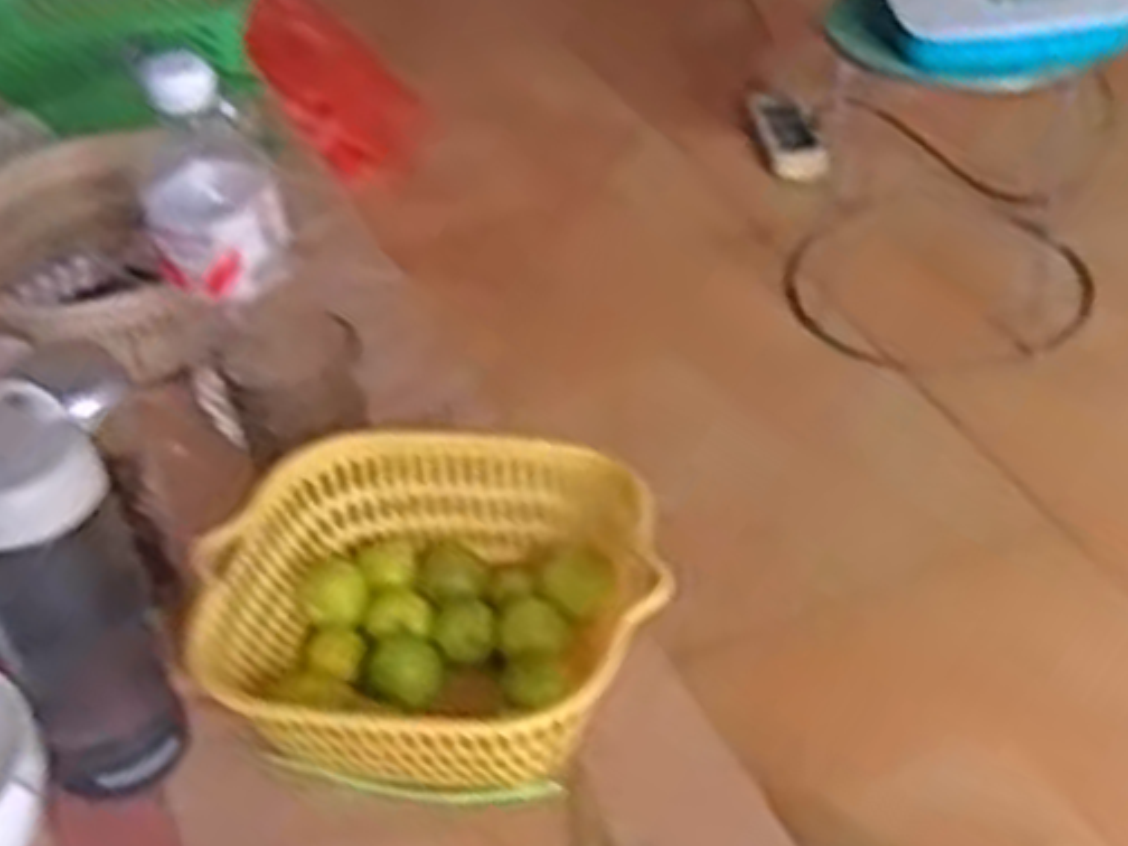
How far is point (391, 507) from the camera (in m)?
0.722
